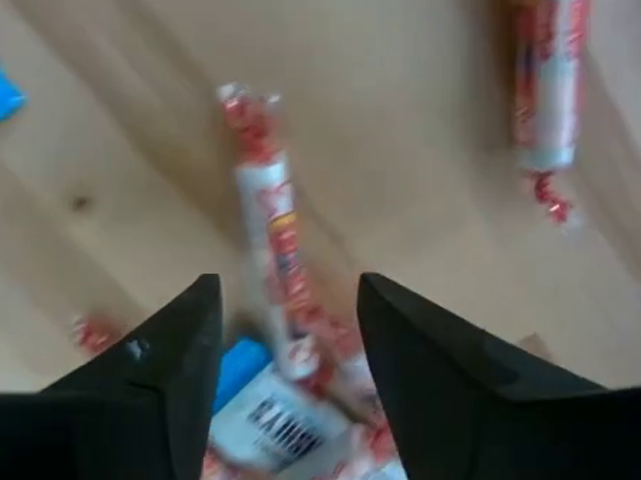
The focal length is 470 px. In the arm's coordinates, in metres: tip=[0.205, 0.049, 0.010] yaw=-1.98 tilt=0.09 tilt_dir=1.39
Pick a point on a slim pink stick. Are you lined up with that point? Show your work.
Slim pink stick: pixel (273, 251)
Spot straight below the gripper: (304, 262)
Error right in the image ≈ -0.009 m
Error up in the image ≈ 0.004 m
Image right, in the arm's axes = (cos(yaw), sin(yaw)) = (cos(-1.98), sin(-1.98)) = (-0.398, -0.917)
Image up, in the arm's axes = (-sin(yaw), cos(yaw)) = (0.917, -0.398)
Move = error right * image right + error up * image up = -0.009 * (-0.398, -0.917) + 0.004 * (0.917, -0.398) = (0.007, 0.007) m
Target = tip + move = (0.205, 0.049) + (0.007, 0.007) = (0.212, 0.056) m
Distance to move = sqrt(0.007^2 + 0.007^2) = 0.010 m
Lined up (within 0.02 m)? 0.010 < 0.02, so yes
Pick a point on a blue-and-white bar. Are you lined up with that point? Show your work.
Blue-and-white bar: pixel (268, 430)
Spot straight below the gripper: (304, 262)
Error right in the image ≈ -0.009 m
Error up in the image ≈ -0.053 m
Image right, in the arm's axes = (cos(yaw), sin(yaw)) = (cos(-1.98), sin(-1.98)) = (-0.398, -0.917)
Image up, in the arm's axes = (-sin(yaw), cos(yaw)) = (0.917, -0.398)
Move = error right * image right + error up * image up = -0.009 * (-0.398, -0.917) + (-0.053) * (0.917, -0.398) = (-0.045, 0.029) m
Target = tip + move = (0.205, 0.049) + (-0.045, 0.029) = (0.160, 0.078) m
Distance to move = sqrt((-0.045)^2 + 0.029^2) = 0.054 m
Lined up (within 0.02 m)? 0.054 >= 0.02, so no
